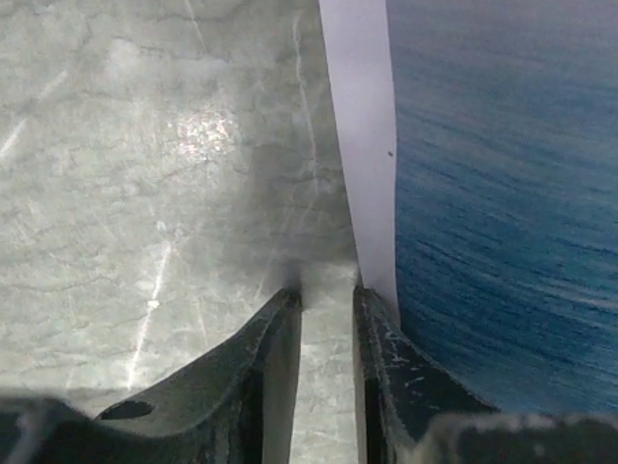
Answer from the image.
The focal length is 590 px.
(1) Does the spot at (256, 267) lie beyond 20 cm of the camera? (yes/no)
Solution: No
(2) What depth would a depth sensor at the camera report for the spot at (476, 311) (centimetres)? Reply in plain English.
Solution: About 15.2 cm from the camera.
(3) What's the distance from my viewpoint to the spot at (460, 103) (centimetres)? Reply in plain English.
Solution: 11.8 cm.
(4) How much distance separates the camera from the spot at (111, 103) (centimetres)? Reply in plain English.
Solution: Looks like 12.2 cm.
(5) Guess how far the spot at (395, 51) is from the lens. Measure in centimetres. Reply in plain English.
Solution: About 11.2 cm from the camera.
